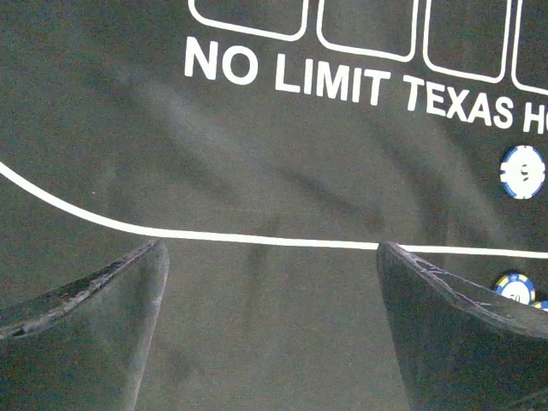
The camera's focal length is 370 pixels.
Which way should I slide the picture under the crop box to centre the blue-white chip at 521,164, right or left? Answer: left
If you covered the half of the photo that does show the blue-white chip at 521,164, which half would stay visible, left or right? Answer: left
